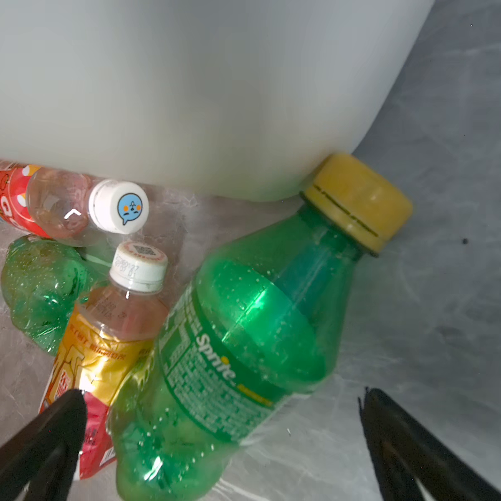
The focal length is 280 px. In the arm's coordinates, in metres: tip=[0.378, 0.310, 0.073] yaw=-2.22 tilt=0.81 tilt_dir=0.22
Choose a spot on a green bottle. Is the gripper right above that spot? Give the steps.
Green bottle: pixel (46, 275)
Spot straight below the gripper: (219, 403)
Offset right in the image ≈ -0.145 m
Offset up in the image ≈ 0.033 m
Image right, in the arm's axes = (cos(yaw), sin(yaw)) = (cos(-2.22), sin(-2.22)) = (-0.605, -0.797)
Image up, in the arm's axes = (-sin(yaw), cos(yaw)) = (0.797, -0.605)
Move = offset right × image right + offset up × image up = -0.145 × (-0.605, -0.797) + 0.033 × (0.797, -0.605) = (0.114, 0.096) m
Target = tip + move = (0.378, 0.310) + (0.114, 0.096) = (0.492, 0.406) m
Length of the move = √(0.114² + 0.096²) = 0.149 m
Lined up (within 0.02 m)? 0.149 ≥ 0.02, so no
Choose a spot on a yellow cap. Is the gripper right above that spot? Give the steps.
Yellow cap: pixel (364, 204)
Spot straight below the gripper: (219, 403)
Offset right in the image ≈ 0.042 m
Offset up in the image ≈ 0.061 m
Image right, in the arm's axes = (cos(yaw), sin(yaw)) = (cos(-2.22), sin(-2.22)) = (-0.605, -0.797)
Image up, in the arm's axes = (-sin(yaw), cos(yaw)) = (0.797, -0.605)
Move = offset right × image right + offset up × image up = 0.042 × (-0.605, -0.797) + 0.061 × (0.797, -0.605) = (0.023, -0.070) m
Target = tip + move = (0.378, 0.310) + (0.023, -0.070) = (0.401, 0.240) m
Length of the move = √(0.023² + (-0.070)²) = 0.074 m
Lined up (within 0.02 m)? 0.074 ≥ 0.02, so no
